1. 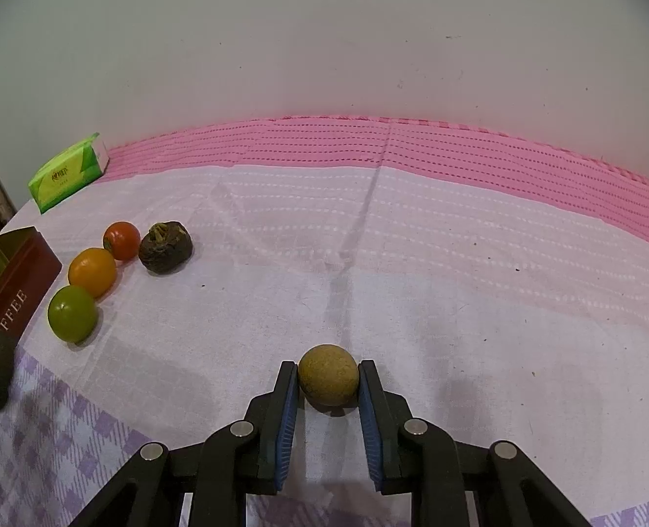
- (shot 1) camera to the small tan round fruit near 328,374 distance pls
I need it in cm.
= 10.3
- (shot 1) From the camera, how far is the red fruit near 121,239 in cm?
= 18.0
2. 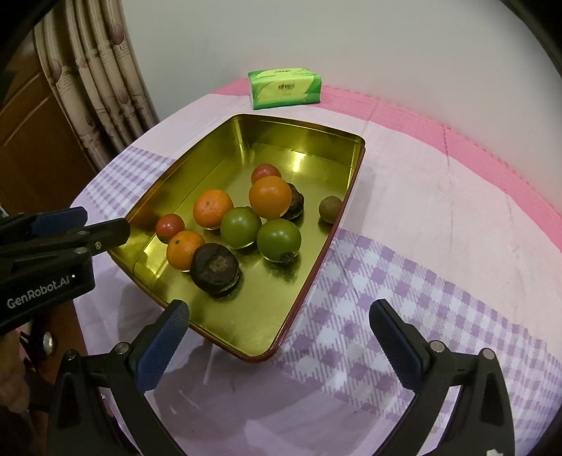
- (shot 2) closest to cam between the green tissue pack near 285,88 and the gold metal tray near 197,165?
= gold metal tray
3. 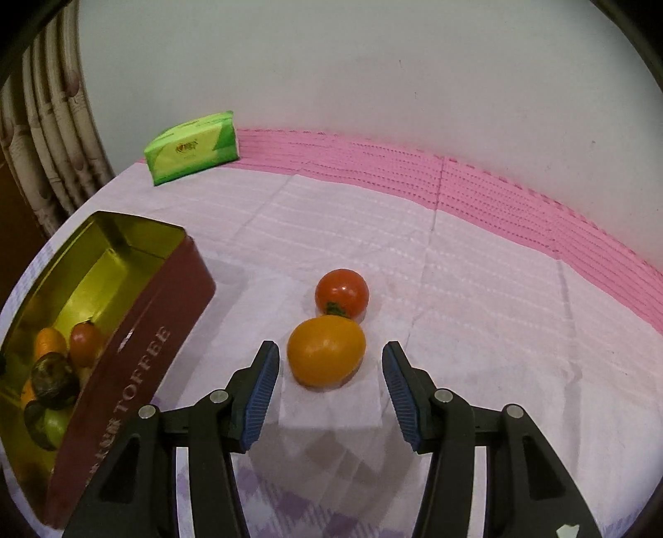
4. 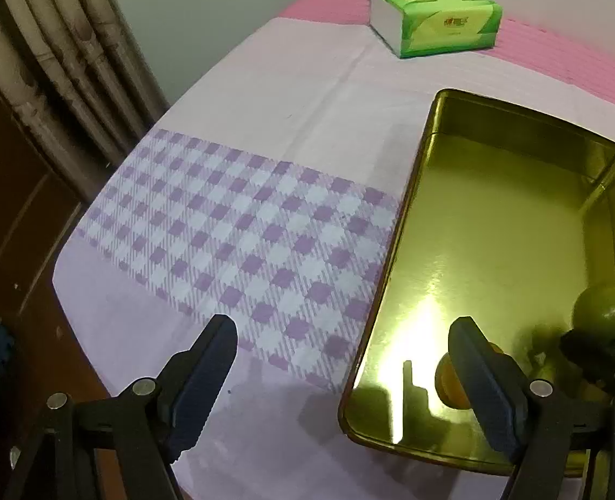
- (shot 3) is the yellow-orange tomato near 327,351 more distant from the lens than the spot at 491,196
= Nope.
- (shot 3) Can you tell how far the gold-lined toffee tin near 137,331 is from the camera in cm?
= 9.8
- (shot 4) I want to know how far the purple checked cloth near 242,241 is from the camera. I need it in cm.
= 24.0
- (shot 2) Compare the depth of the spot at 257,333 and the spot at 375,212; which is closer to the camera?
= spot at 257,333
